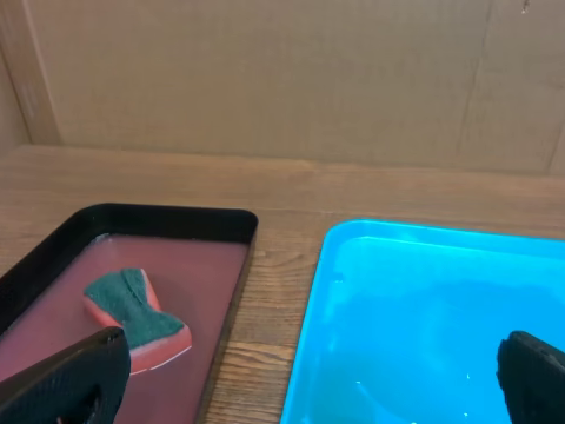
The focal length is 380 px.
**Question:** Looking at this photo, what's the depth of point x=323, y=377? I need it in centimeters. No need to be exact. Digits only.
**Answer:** 27

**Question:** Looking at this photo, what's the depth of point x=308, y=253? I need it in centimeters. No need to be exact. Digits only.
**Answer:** 40

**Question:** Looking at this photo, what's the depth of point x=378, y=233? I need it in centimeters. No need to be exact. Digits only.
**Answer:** 41

